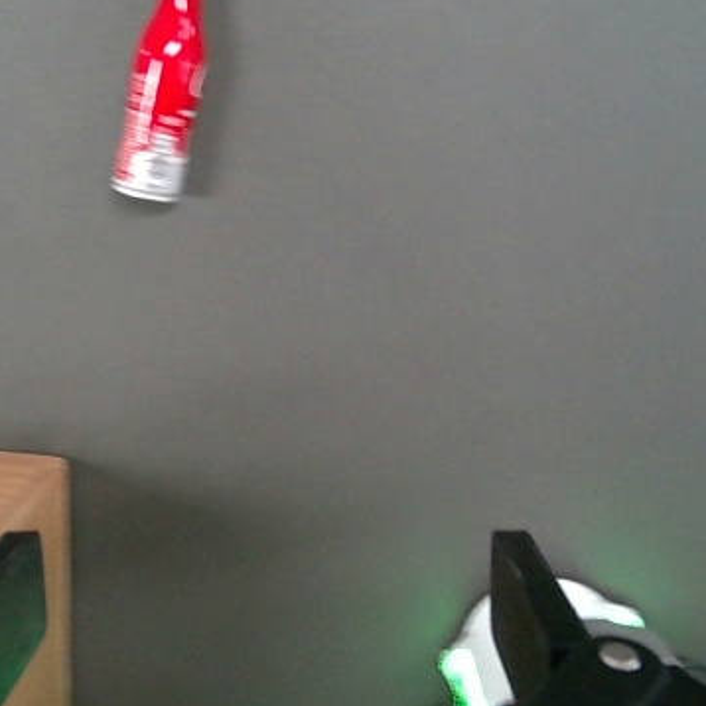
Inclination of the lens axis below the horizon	72°
